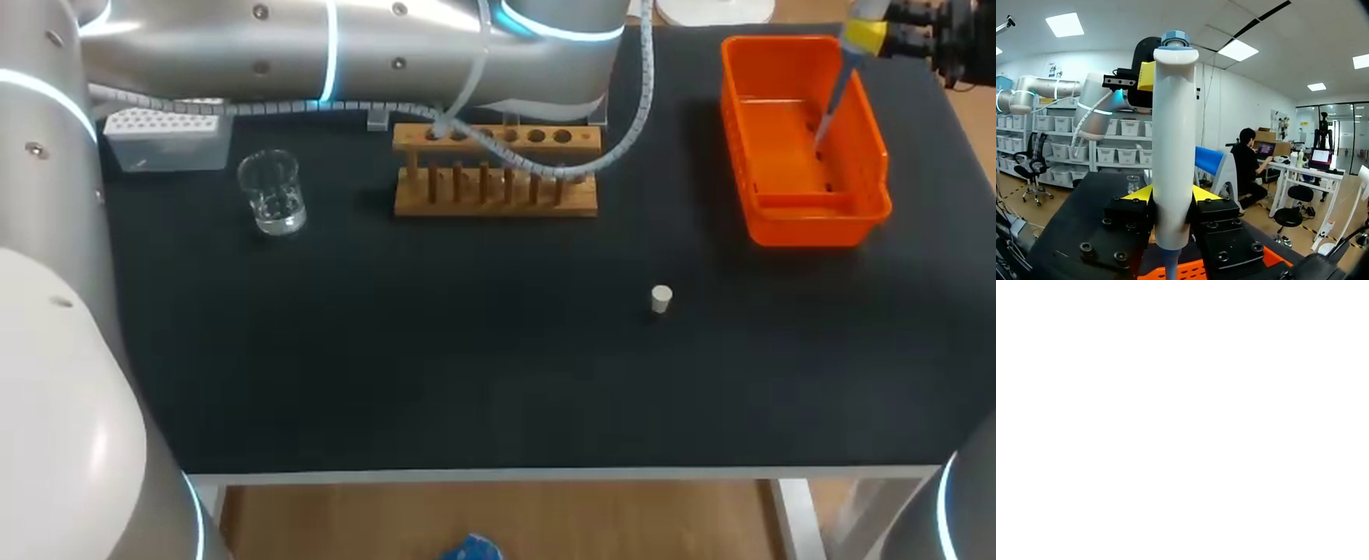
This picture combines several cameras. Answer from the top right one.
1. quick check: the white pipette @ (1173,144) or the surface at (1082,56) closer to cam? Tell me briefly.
the white pipette @ (1173,144)
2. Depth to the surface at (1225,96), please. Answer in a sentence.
I'd say 320 cm.
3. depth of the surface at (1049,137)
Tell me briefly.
Approximately 184 cm.
